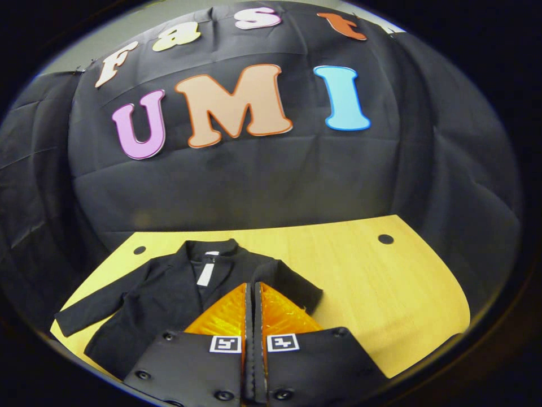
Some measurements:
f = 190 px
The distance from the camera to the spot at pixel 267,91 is 49.7cm.
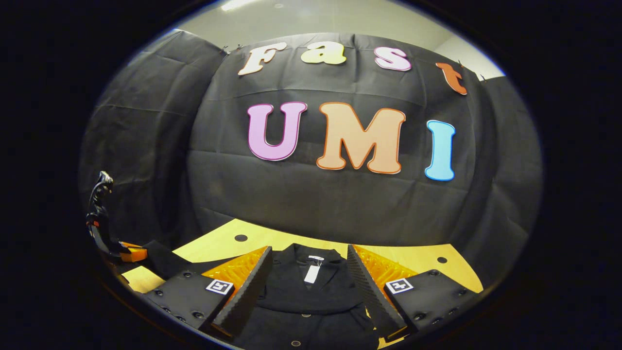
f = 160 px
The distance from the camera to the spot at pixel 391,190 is 58.4cm.
